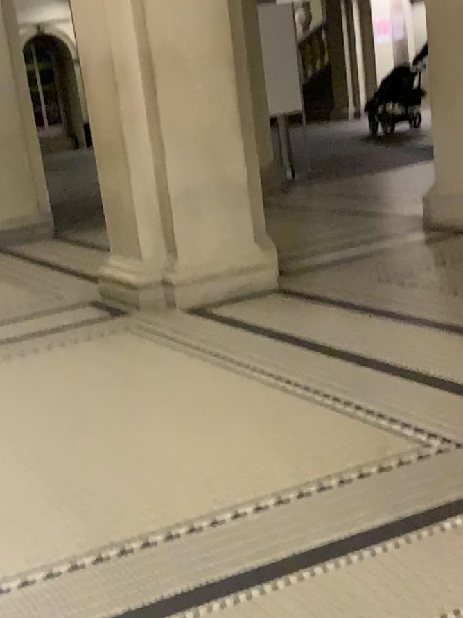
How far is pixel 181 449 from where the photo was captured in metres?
4.18

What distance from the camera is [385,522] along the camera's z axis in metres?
3.30

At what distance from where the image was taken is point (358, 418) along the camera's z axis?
4290mm

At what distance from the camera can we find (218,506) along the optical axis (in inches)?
141

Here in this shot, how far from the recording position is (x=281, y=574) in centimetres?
304

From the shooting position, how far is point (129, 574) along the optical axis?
3158 mm
